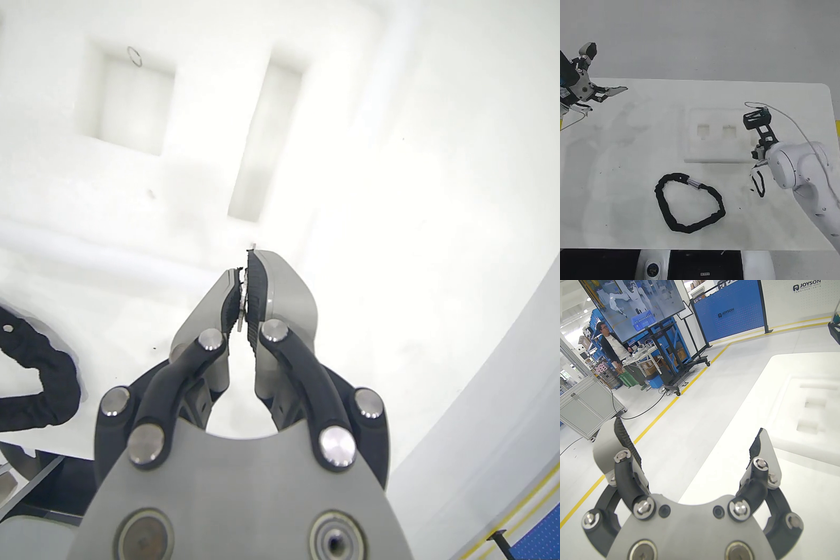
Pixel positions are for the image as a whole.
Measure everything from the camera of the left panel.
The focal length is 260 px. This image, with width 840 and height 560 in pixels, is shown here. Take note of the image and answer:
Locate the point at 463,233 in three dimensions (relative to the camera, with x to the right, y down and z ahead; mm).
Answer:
(162, -41, 235)

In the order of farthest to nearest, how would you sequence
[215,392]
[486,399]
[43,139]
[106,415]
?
[486,399]
[43,139]
[215,392]
[106,415]

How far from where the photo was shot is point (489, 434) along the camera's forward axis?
1.50 meters

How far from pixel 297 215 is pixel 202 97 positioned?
0.09m

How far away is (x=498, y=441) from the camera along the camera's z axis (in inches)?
61.14

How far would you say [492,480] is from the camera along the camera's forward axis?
5.718 feet

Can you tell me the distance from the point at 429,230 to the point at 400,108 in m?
0.10

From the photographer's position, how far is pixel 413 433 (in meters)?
0.35

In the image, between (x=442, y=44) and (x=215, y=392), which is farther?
(x=442, y=44)

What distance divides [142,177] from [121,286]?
0.10 meters

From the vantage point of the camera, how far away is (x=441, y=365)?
11.86 inches

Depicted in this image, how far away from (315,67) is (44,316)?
27.9 cm

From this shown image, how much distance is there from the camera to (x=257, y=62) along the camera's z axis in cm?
13.1

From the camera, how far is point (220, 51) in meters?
0.12

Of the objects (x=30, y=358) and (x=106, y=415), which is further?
(x=30, y=358)

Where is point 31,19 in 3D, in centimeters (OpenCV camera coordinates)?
(-12.9, -13.8, 9.9)

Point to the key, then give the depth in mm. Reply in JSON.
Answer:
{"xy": [243, 296], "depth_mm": 121}

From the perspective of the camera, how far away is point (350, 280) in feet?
0.78
